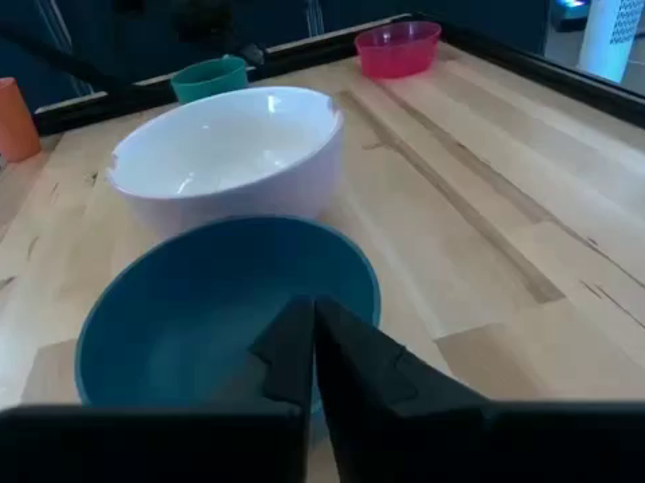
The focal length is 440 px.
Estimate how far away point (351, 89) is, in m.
0.607
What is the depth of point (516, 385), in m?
0.227
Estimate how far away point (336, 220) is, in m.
0.372
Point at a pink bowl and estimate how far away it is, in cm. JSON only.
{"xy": [397, 47], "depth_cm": 58.3}
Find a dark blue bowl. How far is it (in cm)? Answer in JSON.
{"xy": [184, 309], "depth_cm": 27.0}
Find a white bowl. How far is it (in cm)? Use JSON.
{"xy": [235, 156], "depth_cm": 41.1}
